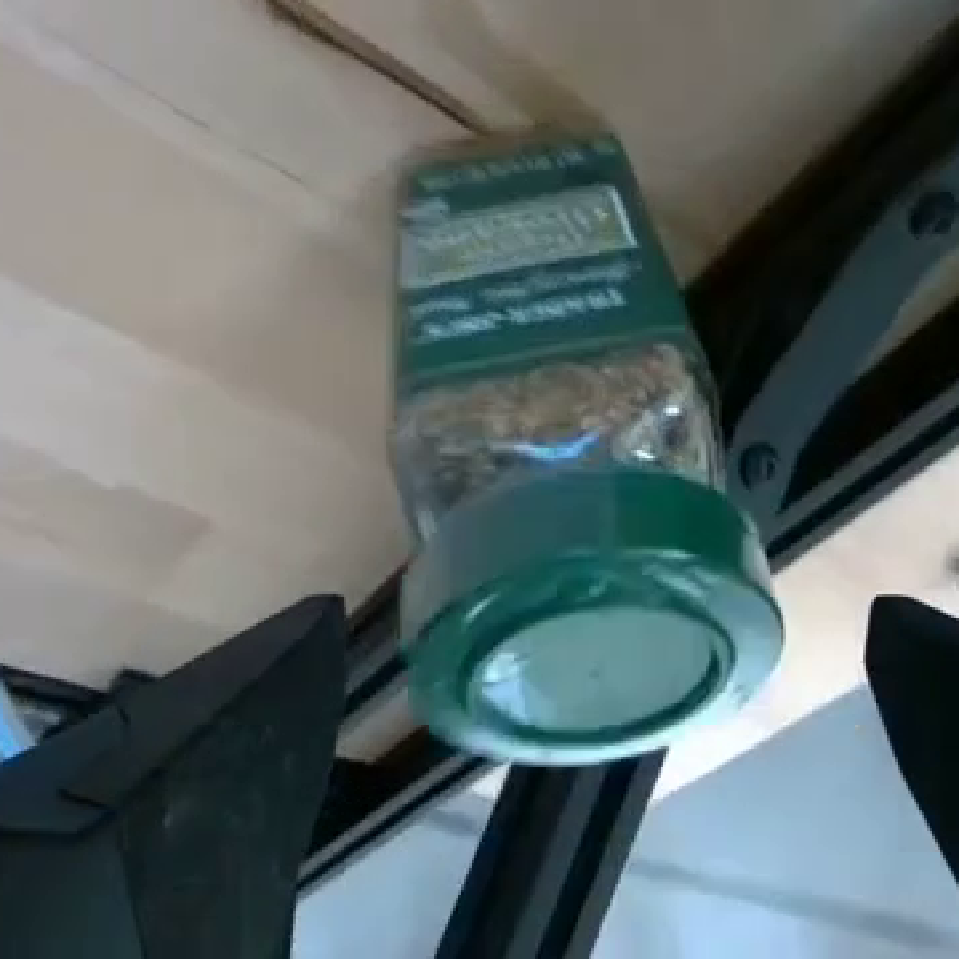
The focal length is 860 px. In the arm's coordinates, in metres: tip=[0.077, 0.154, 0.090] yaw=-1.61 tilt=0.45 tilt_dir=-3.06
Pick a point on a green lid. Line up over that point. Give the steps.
Green lid: pixel (587, 608)
Going straight down, the gripper lands at: (613, 629)
Gap right in the picture ≈ -0.004 m
Gap up in the picture ≈ 0.012 m
Picture right, in the arm's axes = (cos(yaw), sin(yaw)) = (cos(-1.61), sin(-1.61)) = (-0.039, -0.999)
Picture up, in the arm's axes = (-sin(yaw), cos(yaw)) = (0.999, -0.039)
Move = gap right * picture right + gap up * picture up = -0.004 * (-0.039, -0.999) + 0.012 * (0.999, -0.039) = (0.012, 0.004) m
New position = tip + move = (0.077, 0.154) + (0.012, 0.004) = (0.089, 0.158) m
Length of the move = sqrt(0.012^2 + 0.004^2) = 0.013 m
Lined up already (within 0.02 m)? 0.013 < 0.02, so yes
